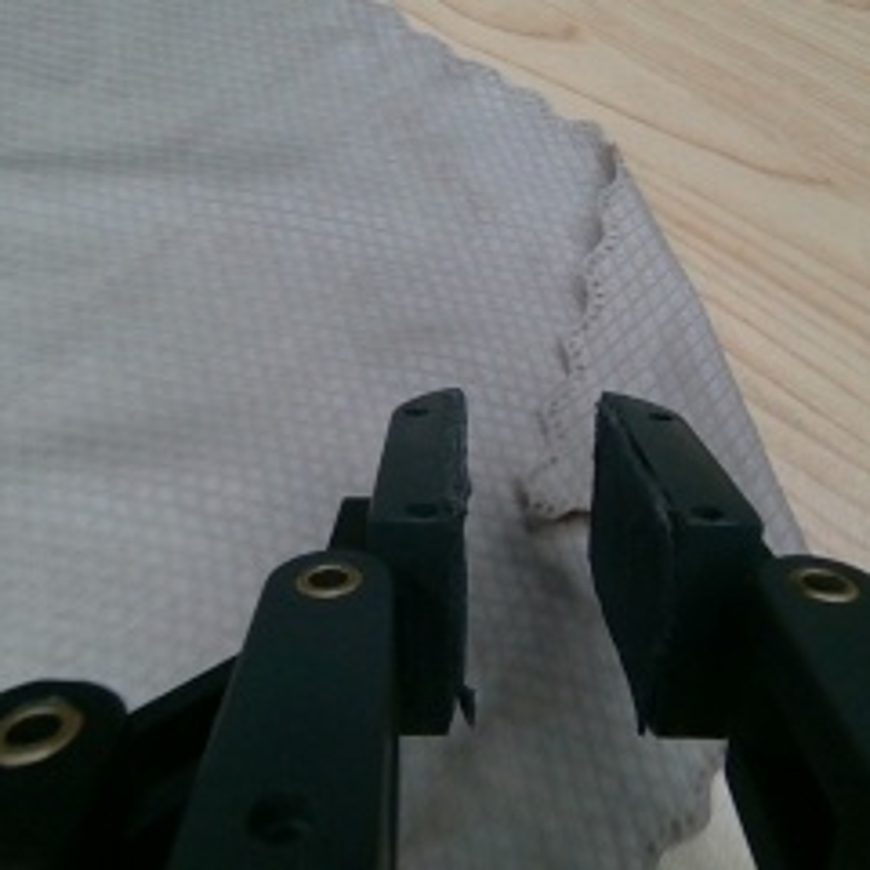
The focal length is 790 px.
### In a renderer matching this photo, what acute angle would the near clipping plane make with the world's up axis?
63°.

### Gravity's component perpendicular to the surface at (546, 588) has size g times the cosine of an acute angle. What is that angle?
0°.

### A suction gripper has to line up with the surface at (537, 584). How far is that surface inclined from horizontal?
1°.

